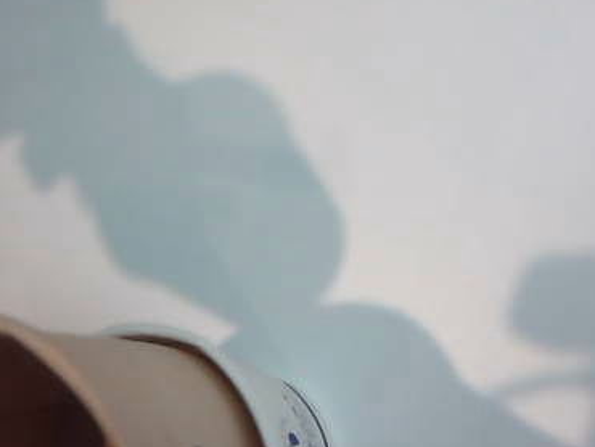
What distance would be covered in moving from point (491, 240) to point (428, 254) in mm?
20

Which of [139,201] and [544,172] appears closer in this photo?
[544,172]

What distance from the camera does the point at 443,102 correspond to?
0.250 meters

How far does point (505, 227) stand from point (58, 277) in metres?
0.166

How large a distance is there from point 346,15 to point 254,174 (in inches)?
2.65

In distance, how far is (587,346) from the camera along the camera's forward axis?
223 mm

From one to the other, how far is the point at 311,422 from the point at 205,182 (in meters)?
0.096

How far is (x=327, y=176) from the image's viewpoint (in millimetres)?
257

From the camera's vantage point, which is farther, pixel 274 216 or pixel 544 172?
pixel 274 216

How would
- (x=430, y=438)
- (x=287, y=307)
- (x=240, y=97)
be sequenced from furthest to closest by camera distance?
(x=240, y=97), (x=287, y=307), (x=430, y=438)

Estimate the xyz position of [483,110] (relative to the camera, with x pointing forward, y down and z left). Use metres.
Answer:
(0.245, -0.037, -0.061)

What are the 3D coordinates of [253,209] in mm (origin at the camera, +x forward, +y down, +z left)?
(263, -5, 16)

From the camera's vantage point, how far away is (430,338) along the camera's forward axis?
0.236 meters

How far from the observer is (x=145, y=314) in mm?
267

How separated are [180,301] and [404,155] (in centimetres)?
9.5

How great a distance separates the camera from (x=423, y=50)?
25.5 cm

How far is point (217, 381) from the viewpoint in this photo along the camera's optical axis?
0.530 ft

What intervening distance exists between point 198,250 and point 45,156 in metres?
0.083

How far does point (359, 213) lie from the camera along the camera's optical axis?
0.251 m

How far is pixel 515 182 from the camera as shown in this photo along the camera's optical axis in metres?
0.238

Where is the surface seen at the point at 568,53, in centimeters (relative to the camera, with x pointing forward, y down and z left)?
(24.1, -5.5, -8.7)

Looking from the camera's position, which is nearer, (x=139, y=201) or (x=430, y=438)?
(x=430, y=438)

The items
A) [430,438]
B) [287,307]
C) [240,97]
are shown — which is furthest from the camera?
[240,97]
